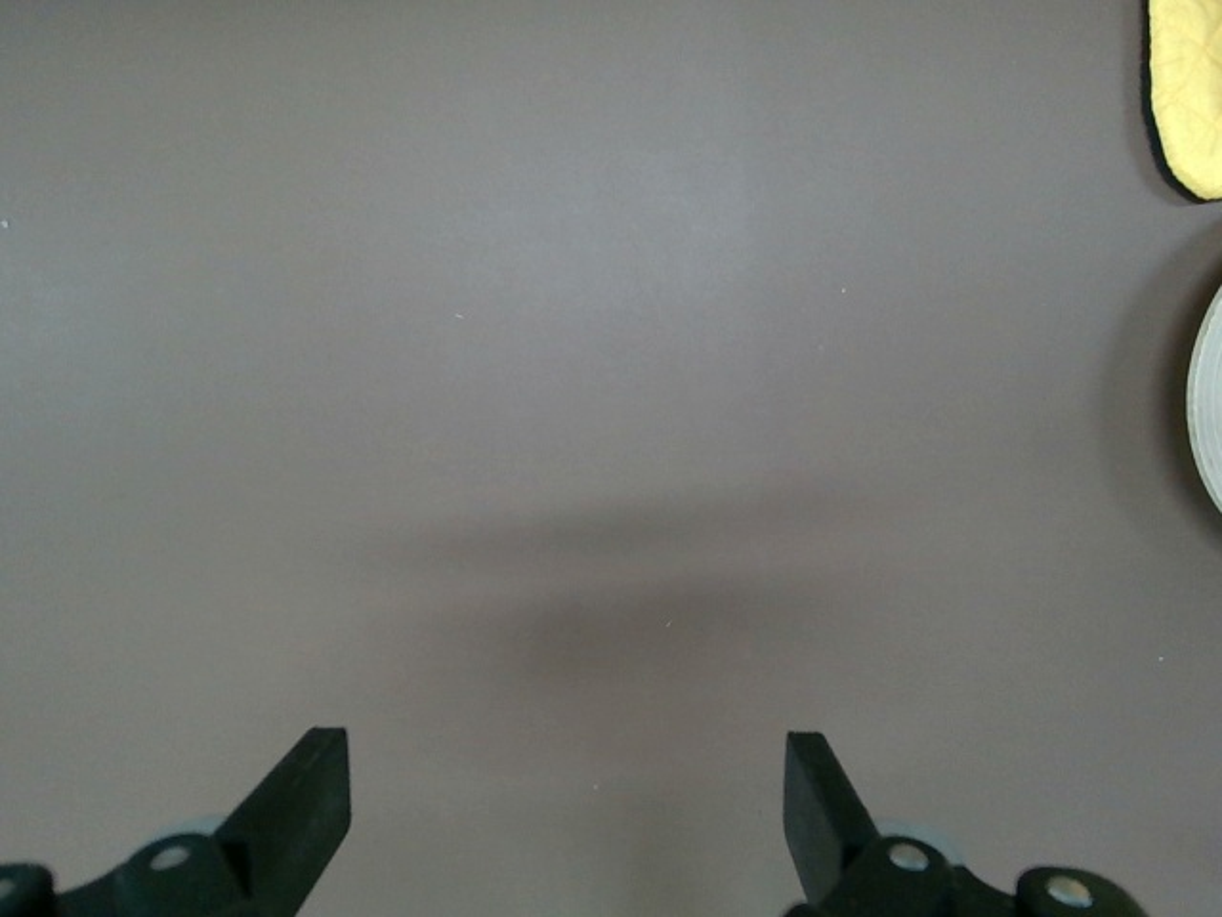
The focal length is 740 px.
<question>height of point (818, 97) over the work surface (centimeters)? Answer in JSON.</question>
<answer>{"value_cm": 0.0}</answer>
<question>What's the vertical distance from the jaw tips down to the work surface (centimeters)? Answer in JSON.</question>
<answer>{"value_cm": 39.8}</answer>
